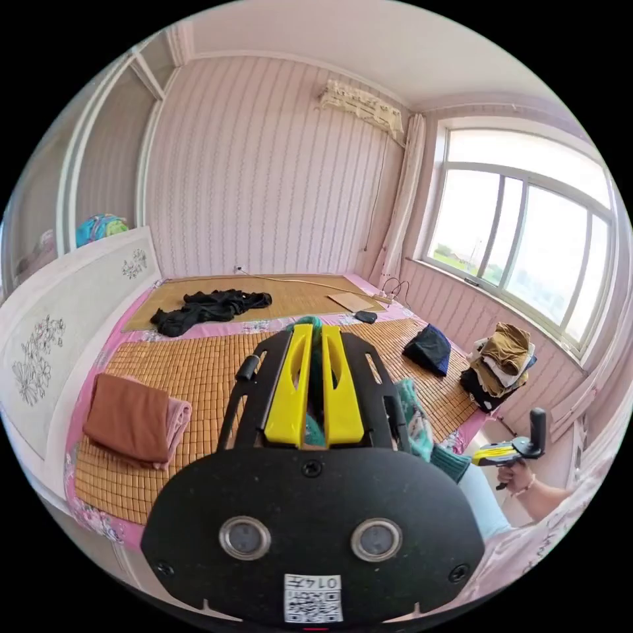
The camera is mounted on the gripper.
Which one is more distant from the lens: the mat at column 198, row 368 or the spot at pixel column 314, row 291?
spot at pixel column 314, row 291
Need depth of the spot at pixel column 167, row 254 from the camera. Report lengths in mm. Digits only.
1387
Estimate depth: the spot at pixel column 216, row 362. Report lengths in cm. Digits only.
74.8
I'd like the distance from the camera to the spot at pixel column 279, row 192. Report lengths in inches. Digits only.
59.0
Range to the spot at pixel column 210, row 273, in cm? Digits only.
168.2
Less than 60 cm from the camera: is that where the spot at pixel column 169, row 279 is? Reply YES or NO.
NO
